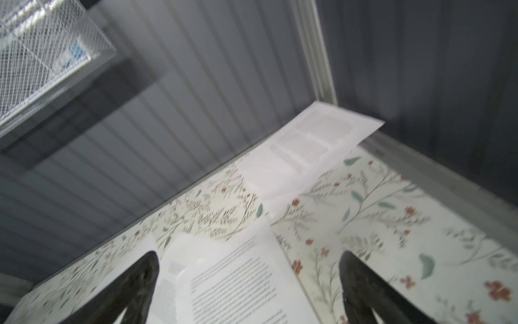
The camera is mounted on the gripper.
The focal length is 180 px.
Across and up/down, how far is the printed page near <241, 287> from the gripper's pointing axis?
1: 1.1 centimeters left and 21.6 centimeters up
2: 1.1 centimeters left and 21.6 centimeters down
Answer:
2
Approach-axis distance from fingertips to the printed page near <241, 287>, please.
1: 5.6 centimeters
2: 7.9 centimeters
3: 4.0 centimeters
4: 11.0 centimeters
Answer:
4
